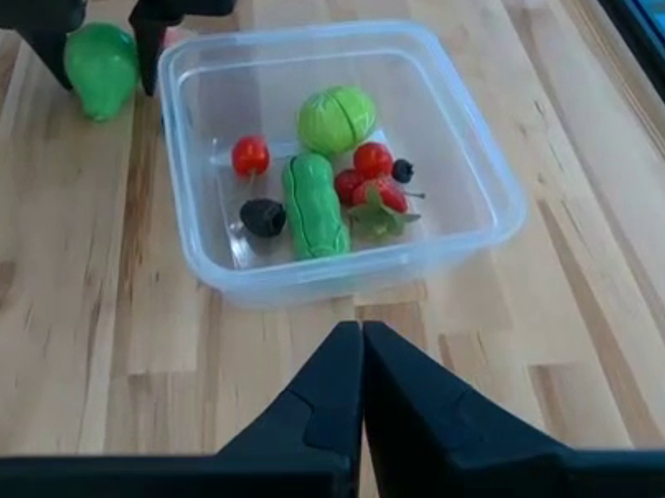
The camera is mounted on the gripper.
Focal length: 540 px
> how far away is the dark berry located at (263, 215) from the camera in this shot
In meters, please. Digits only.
0.317
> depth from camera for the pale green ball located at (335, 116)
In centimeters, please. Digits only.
33.2
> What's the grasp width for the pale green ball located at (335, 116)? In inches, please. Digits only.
2.0
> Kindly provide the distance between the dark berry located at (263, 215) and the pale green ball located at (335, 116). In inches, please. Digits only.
3.1
